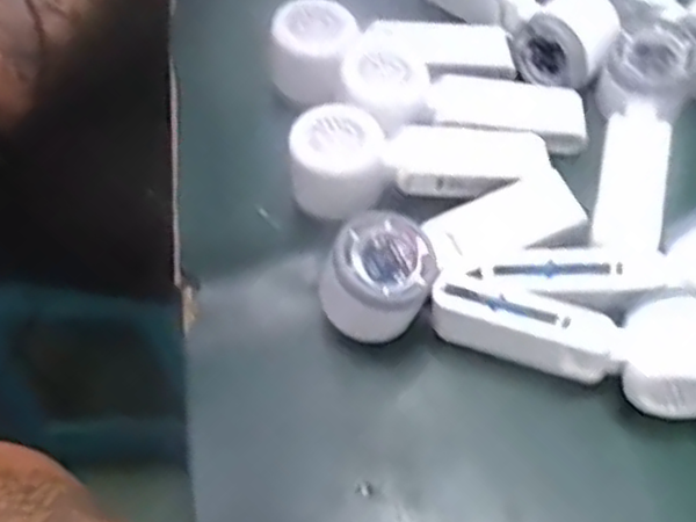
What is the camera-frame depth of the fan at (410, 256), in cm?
47.4
